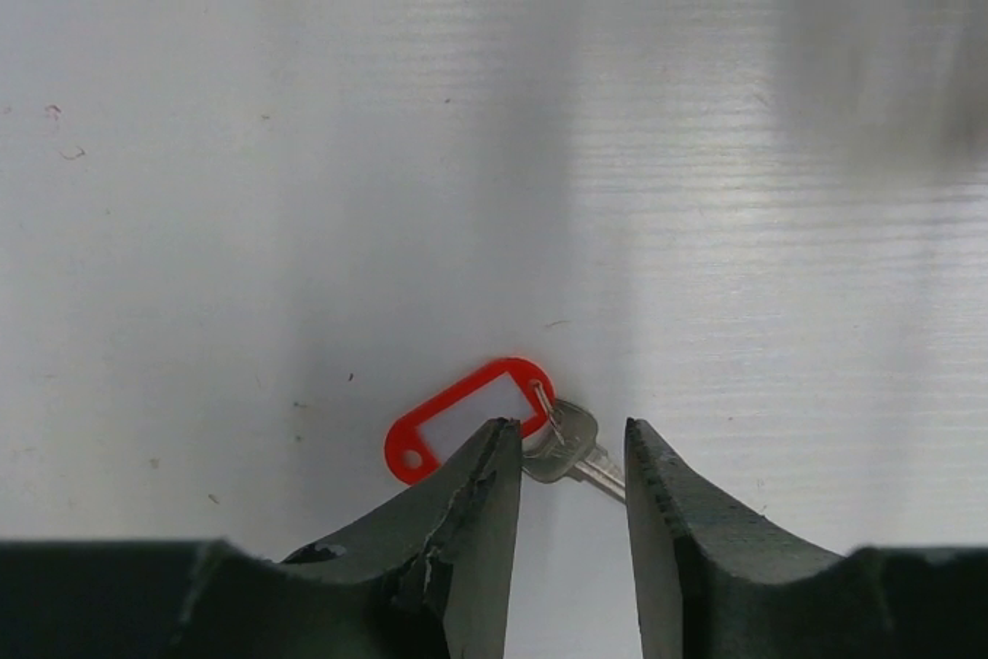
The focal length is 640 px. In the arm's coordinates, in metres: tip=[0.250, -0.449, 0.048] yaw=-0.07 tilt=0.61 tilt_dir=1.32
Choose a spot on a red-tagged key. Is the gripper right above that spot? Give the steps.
Red-tagged key: at (494, 392)
Spot straight below the gripper: (562, 400)
Offset right in the picture ≈ -0.018 m
Offset up in the picture ≈ 0.003 m
Picture right, in the arm's axes = (cos(yaw), sin(yaw)) = (cos(-0.07), sin(-0.07)) = (0.998, -0.070)
Picture up, in the arm's axes = (-sin(yaw), cos(yaw)) = (0.070, 0.998)
Move = offset right · picture right + offset up · picture up = -0.018 · (0.998, -0.070) + 0.003 · (0.070, 0.998) = (-0.018, 0.004) m
Goal = tip + move = (0.250, -0.449) + (-0.018, 0.004) = (0.232, -0.445) m
Distance to move = √((-0.018)² + 0.004²) = 0.018 m
Lined up (within 0.02 m)? 0.018 < 0.02, so yes
